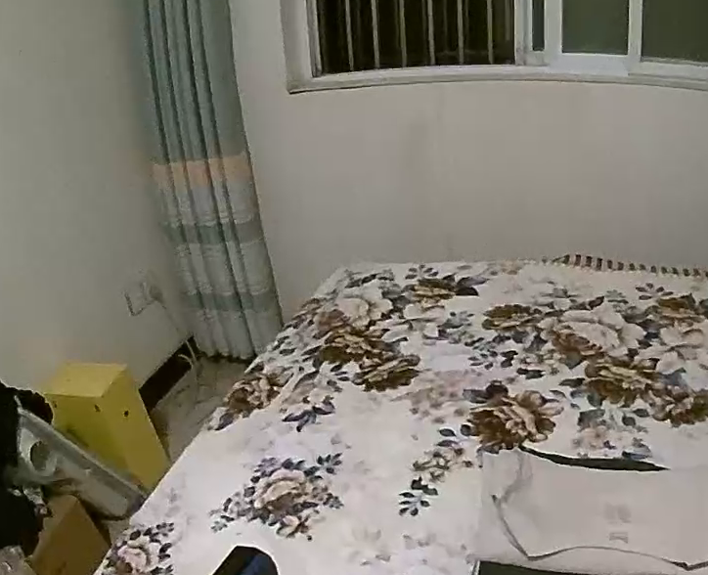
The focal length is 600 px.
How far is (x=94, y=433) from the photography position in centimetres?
165.2

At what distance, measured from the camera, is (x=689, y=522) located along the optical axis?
0.626 meters

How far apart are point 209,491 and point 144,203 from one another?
146.4 centimetres

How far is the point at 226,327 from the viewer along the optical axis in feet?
7.412

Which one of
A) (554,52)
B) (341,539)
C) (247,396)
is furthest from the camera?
(554,52)

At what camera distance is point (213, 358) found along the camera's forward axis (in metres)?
2.418

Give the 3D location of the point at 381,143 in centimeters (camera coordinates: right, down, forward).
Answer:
(7.3, -45.7, 188.9)

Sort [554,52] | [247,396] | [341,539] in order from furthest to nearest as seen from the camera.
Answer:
[554,52] → [247,396] → [341,539]

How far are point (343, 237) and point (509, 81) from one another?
0.759 meters

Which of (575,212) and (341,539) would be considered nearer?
(341,539)

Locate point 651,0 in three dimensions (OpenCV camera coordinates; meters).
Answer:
(0.804, -0.894, 1.492)

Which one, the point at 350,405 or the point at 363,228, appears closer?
the point at 350,405

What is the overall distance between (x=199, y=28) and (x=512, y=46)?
1.004 metres

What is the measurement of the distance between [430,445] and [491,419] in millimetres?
126

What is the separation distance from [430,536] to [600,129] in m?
1.269

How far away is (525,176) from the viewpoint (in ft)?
5.670

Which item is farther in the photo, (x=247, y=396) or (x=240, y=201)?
(x=240, y=201)

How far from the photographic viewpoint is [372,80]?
1854 mm

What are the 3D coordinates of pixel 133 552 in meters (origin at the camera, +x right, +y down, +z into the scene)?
(-0.381, 0.398, 0.864)

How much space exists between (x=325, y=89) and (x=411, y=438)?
127.4 cm

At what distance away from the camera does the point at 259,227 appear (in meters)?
2.144

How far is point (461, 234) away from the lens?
6.168 ft

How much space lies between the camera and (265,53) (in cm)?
193.2
